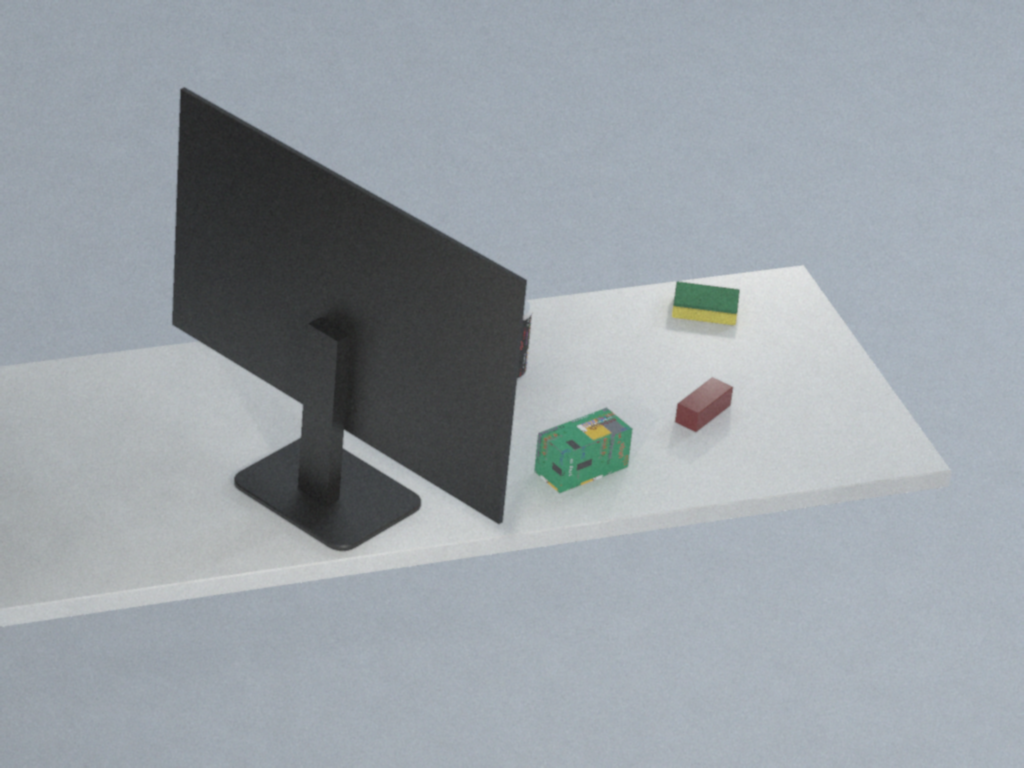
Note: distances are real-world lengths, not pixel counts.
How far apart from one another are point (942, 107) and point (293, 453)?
2.741 meters

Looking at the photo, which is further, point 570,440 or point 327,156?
point 327,156

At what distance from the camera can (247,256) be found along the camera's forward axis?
16.379 ft

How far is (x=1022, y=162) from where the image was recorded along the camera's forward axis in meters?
7.378

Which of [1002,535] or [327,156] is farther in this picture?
[327,156]

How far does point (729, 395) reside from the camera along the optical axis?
17.434 ft

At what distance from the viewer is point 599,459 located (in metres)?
5.141

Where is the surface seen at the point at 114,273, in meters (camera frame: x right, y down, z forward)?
(-0.721, -0.200, 6.795)

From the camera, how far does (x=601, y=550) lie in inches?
245.39

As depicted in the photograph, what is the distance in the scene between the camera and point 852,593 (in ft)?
20.316

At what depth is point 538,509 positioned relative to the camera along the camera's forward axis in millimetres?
5094

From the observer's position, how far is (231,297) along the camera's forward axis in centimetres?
505.1

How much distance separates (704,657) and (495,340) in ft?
4.712

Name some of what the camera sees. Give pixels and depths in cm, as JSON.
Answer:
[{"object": "box", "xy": [583, 450], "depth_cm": 511.0}, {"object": "block", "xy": [704, 404], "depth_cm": 527.0}]

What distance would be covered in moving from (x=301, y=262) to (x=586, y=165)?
2.369m

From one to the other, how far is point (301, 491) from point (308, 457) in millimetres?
62

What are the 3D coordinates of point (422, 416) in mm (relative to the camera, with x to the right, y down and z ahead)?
(-116, 42, 4872)
